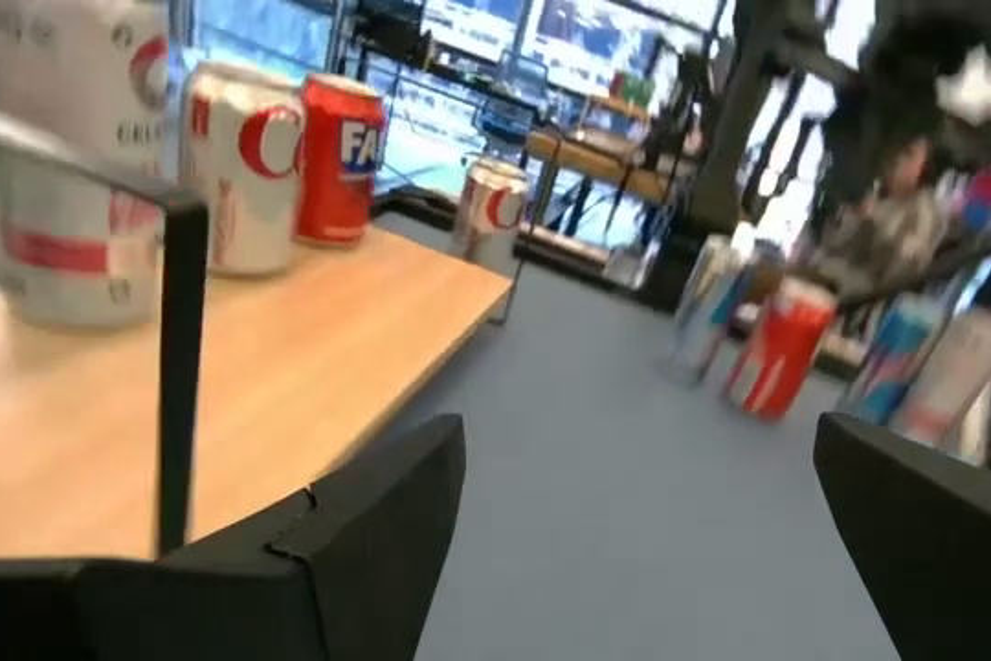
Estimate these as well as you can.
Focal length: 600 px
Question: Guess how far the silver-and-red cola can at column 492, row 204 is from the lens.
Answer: 573 mm, roughly.

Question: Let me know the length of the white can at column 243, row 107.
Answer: My estimate is 124 mm.

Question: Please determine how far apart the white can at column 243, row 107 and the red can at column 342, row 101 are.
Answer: It comes to 86 mm.

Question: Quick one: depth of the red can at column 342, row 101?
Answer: Looks like 408 mm.

